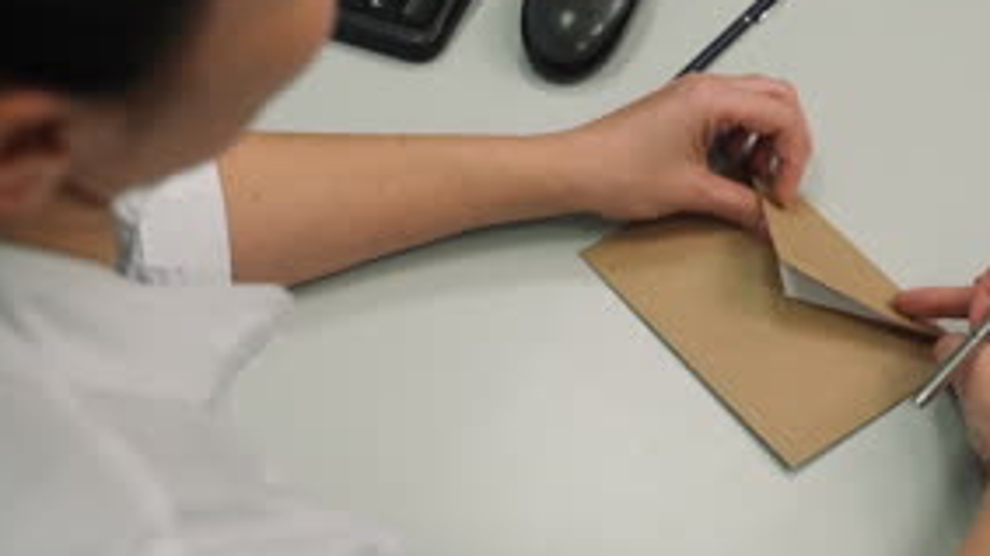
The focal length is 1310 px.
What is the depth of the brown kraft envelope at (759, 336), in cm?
63.4
